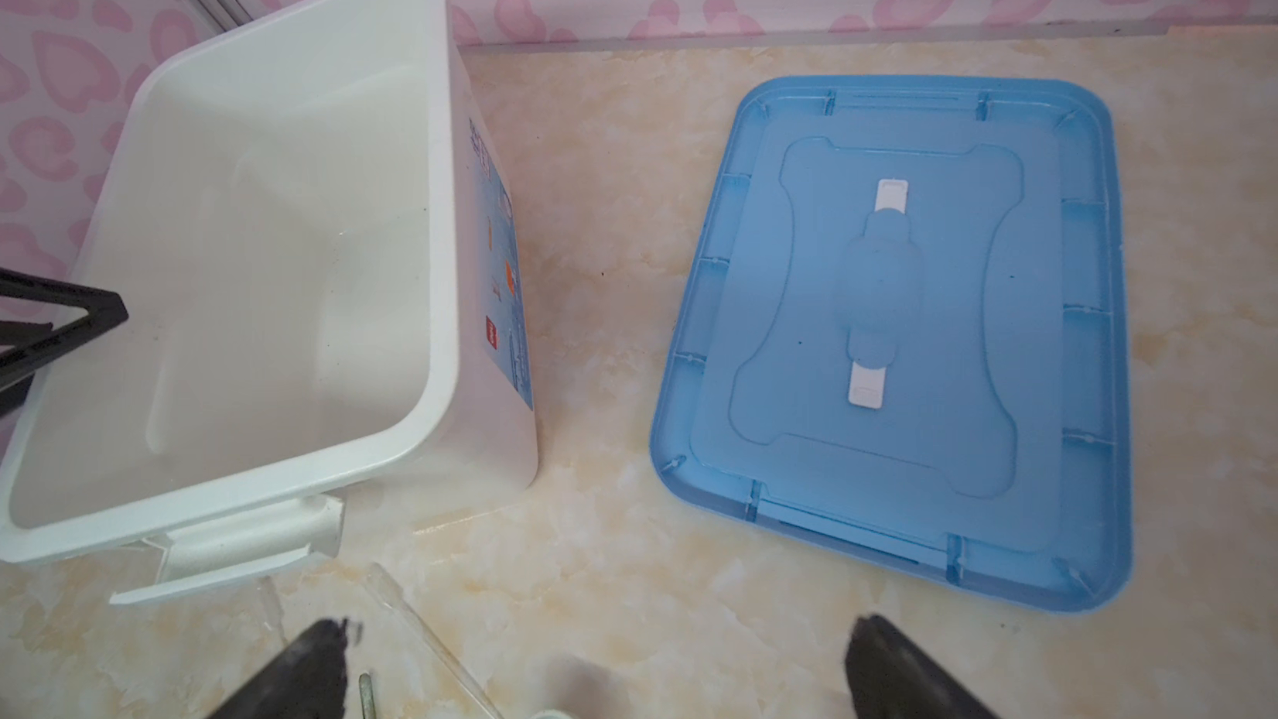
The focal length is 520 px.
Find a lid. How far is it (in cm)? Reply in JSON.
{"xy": [895, 405], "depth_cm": 31.5}
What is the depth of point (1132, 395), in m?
0.292
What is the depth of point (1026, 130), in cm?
36.5
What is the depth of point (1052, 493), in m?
0.277
